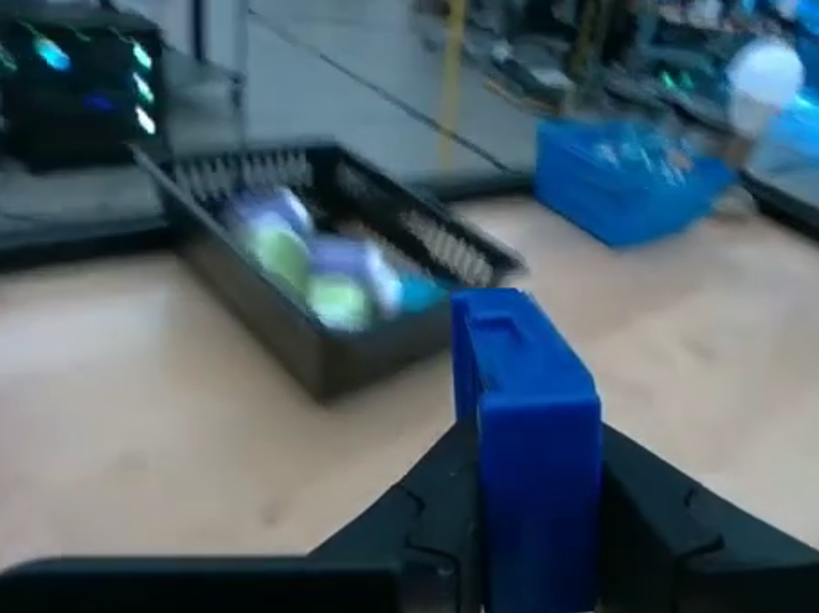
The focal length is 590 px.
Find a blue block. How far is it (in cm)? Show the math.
Pixel: (522, 378)
Opposite edges: (478, 457), (602, 444)
Span in pixels = √((602 − 478)² + (457 − 444)²) = 125 px
Actual span ≈ 1.7 cm
Depth = focal length × actual span / span in pixels = 590 × 1.7 / 125 = 8.0 cm
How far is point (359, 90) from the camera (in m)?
3.374
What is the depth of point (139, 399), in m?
0.214
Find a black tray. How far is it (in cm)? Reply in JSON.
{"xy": [333, 360], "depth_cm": 21.5}
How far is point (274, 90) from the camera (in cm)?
300.5
